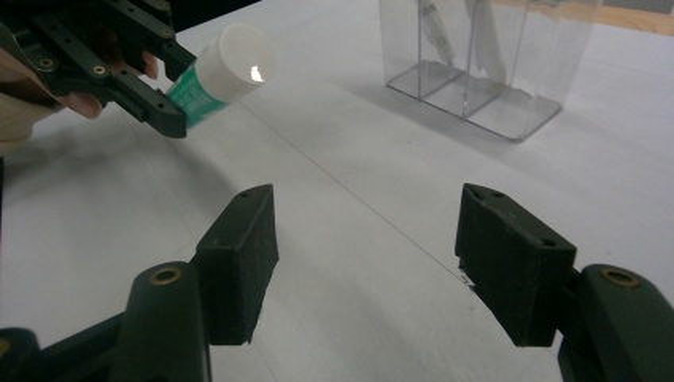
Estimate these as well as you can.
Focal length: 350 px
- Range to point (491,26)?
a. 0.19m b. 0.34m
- a
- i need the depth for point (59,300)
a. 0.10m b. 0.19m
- b
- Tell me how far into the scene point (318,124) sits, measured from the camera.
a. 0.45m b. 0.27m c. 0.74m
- b
